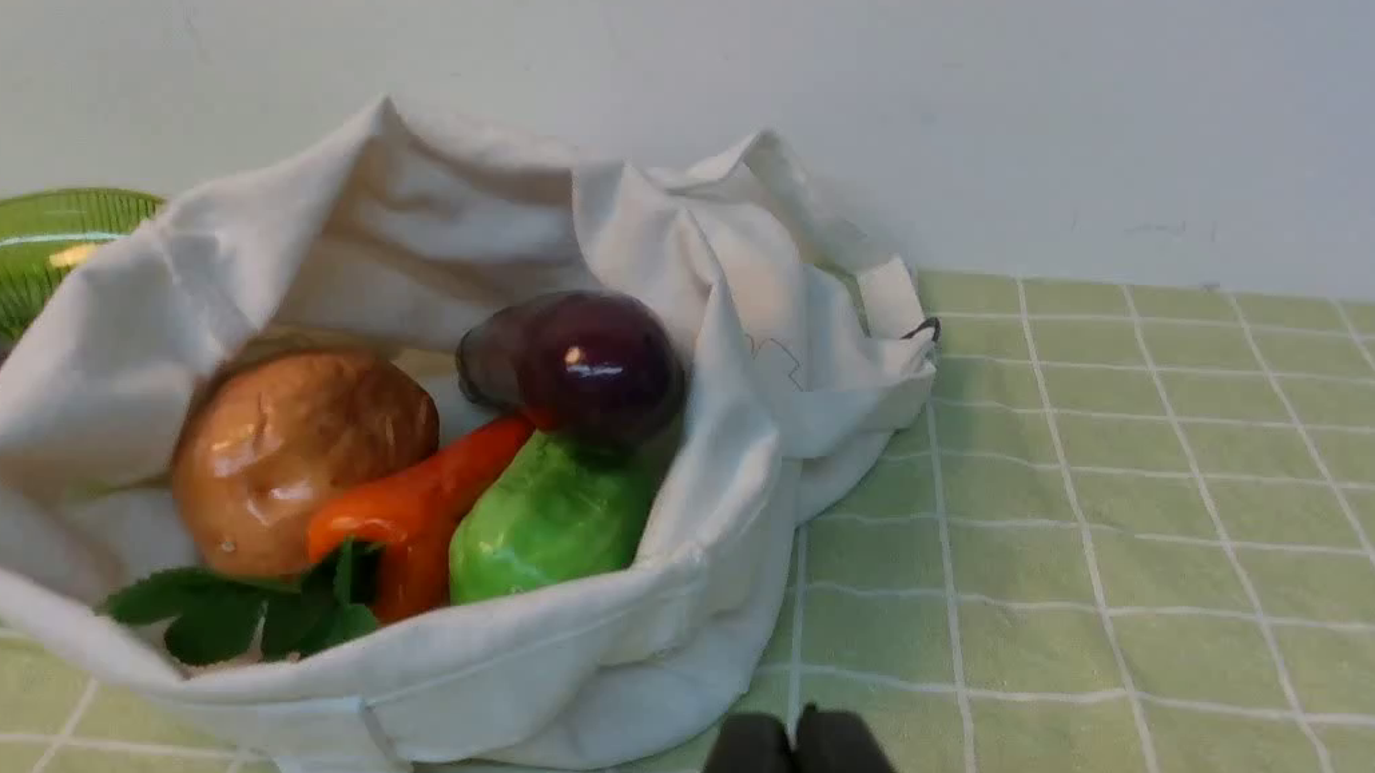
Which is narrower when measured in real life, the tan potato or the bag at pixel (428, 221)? tan potato
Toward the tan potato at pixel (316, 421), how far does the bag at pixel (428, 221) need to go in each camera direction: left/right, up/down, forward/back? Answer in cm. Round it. left: 3 / down: 6 / back: 2
